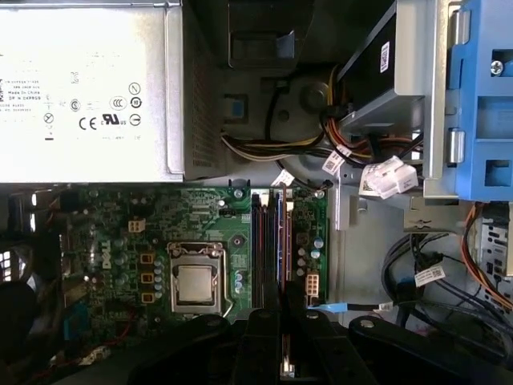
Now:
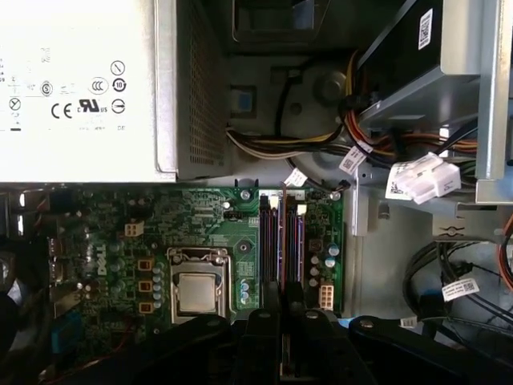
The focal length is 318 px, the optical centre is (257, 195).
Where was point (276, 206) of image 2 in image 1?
[267, 203]
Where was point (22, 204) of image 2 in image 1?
[34, 204]
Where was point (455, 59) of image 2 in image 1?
[405, 83]
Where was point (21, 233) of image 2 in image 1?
[33, 229]
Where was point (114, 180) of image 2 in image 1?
[131, 180]
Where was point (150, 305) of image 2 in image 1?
[151, 295]
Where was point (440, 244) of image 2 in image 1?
[412, 236]
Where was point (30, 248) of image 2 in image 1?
[46, 242]
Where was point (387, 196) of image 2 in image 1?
[360, 193]
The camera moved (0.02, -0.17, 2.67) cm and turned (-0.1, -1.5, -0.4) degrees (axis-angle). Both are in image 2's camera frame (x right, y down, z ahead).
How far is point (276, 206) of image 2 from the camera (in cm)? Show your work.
In image 1: (267, 203)
Lens distortion: small
Without the rotation = (267, 203) rotated by (0.1, 1.5, 0.4) degrees = (275, 203)
Shift in y = 203 - 206 = -3 px, too small to triangulate
Estimated depth ≈ 24.5 cm
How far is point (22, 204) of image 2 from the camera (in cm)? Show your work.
In image 1: (34, 204)
Lens distortion: small
Without the rotation = (34, 204) rotated by (0.1, 1.5, 0.4) degrees = (46, 202)
Shift in x = 46 - 22 = 24 px
Pixels from centre = 46 - 257 = -211 px
Depth = (focal length * move right - pixels from centre * move ahead) / shift = (318 * 0.02 - (-211) * 2.67) / 24 = (6.36 - (-563.37)) / 24 = 569.73 / 24 = 23.7 cm
